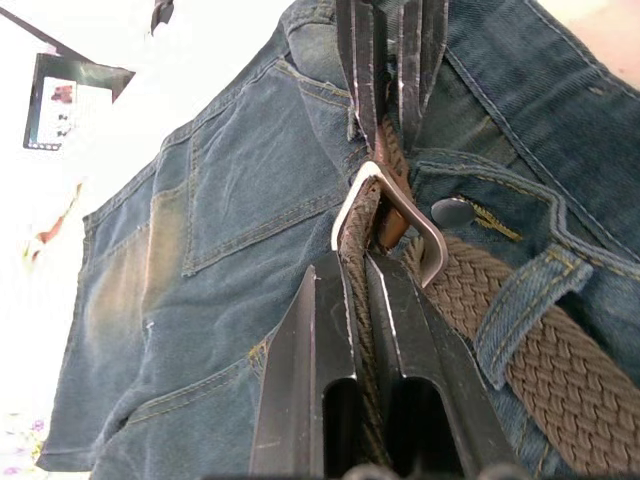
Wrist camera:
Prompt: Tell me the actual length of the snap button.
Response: 1.7 centimeters

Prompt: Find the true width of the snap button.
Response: 1.2 centimeters

